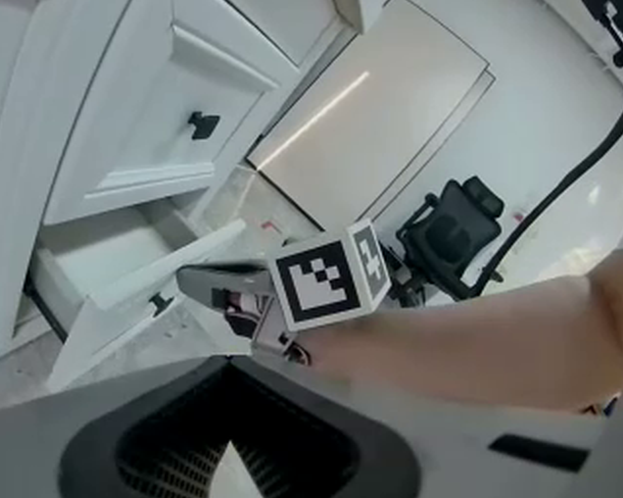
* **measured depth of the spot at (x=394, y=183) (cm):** 218
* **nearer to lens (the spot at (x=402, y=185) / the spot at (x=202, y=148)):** spot at (x=202, y=148)
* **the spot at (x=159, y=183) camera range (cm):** 29
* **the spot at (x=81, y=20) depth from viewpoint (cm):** 9
